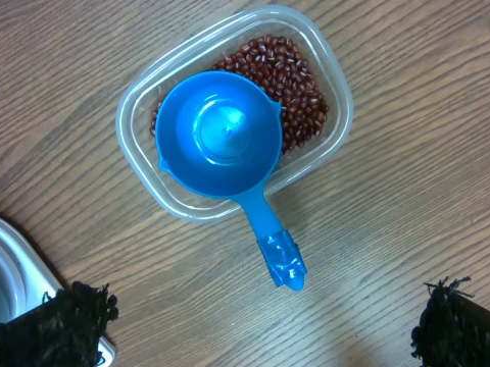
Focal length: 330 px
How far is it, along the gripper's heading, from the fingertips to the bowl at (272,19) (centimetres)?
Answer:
17.3 centimetres
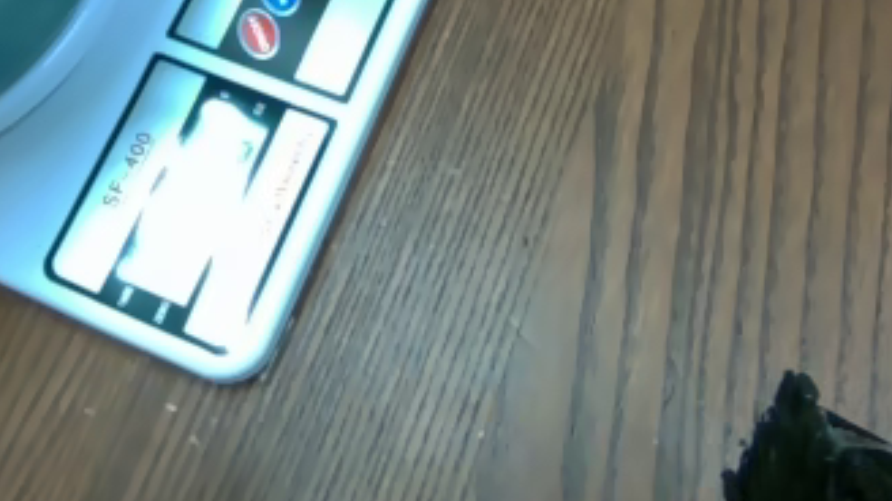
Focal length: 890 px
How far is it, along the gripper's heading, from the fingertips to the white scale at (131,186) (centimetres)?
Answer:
13.5 centimetres
